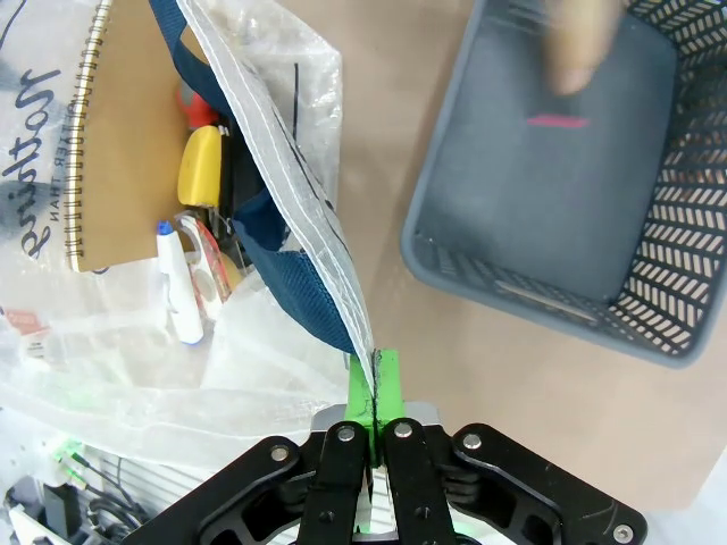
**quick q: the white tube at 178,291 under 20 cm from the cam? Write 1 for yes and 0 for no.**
0

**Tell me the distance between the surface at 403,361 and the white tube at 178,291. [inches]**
7.8 in

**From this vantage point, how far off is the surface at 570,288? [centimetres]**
33.6 cm

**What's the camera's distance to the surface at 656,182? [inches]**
12.1 in

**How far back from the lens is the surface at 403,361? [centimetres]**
35.7 cm

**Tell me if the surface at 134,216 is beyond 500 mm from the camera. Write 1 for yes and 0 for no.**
0

